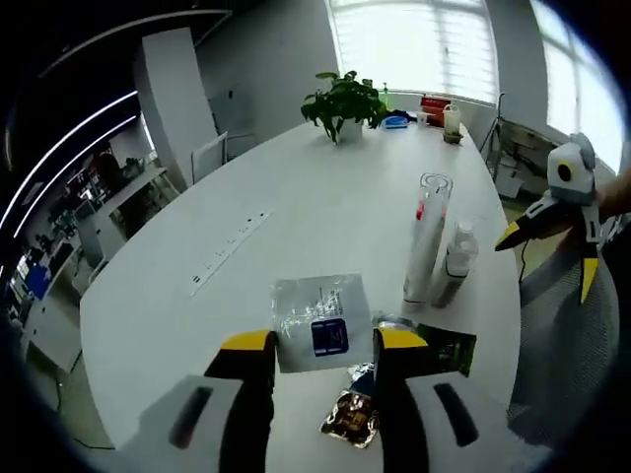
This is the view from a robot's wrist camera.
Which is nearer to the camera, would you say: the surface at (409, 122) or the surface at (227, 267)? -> The surface at (227, 267)
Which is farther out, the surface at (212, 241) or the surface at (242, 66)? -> The surface at (242, 66)
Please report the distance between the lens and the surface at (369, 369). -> 8.4 inches
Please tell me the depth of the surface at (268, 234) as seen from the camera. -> 18.0 inches
